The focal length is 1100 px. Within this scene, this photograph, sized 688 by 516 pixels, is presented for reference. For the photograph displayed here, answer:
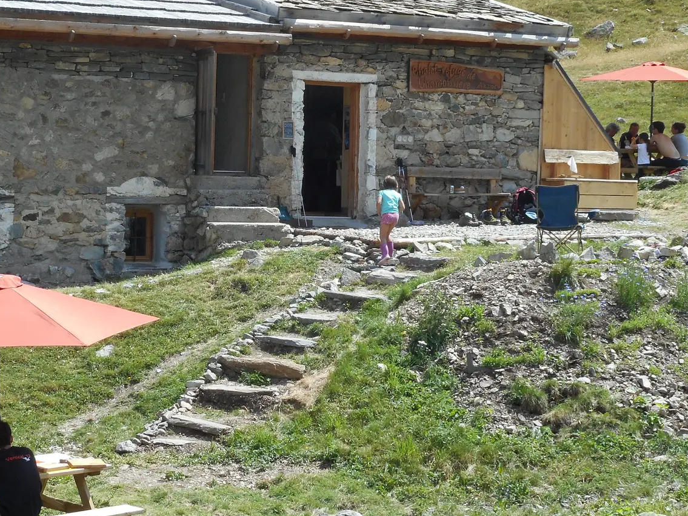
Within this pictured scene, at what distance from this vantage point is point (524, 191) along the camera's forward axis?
16.0 meters

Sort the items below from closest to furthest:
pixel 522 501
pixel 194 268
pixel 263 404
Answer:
pixel 522 501 < pixel 263 404 < pixel 194 268

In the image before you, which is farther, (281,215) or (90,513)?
(281,215)

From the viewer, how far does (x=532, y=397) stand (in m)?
8.98

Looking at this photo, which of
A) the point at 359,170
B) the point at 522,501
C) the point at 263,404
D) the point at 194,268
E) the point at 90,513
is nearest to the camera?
the point at 90,513

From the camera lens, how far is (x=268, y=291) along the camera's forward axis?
11803 mm

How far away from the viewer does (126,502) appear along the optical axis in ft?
25.1

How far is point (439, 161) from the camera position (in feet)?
52.3

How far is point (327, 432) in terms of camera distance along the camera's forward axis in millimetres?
8948

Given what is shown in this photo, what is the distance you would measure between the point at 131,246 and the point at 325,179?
442 cm

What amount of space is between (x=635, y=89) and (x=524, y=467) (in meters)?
19.8

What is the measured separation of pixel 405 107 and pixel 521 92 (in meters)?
1.92

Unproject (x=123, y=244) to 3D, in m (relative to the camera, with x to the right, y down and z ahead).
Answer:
(-2.89, -0.17, 14.24)

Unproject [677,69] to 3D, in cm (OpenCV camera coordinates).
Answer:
(643, -365, 2166)

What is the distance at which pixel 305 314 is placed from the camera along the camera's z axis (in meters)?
11.0

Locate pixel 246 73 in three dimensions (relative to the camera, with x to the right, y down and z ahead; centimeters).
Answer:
(-139, -263, 1556)

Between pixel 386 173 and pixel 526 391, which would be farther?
pixel 386 173

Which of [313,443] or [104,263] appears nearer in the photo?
[313,443]

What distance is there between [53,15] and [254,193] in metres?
3.49

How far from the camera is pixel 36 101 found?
1352cm

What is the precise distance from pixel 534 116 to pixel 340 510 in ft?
33.3

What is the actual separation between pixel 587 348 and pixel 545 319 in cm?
55

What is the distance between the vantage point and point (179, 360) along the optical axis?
34.8 feet
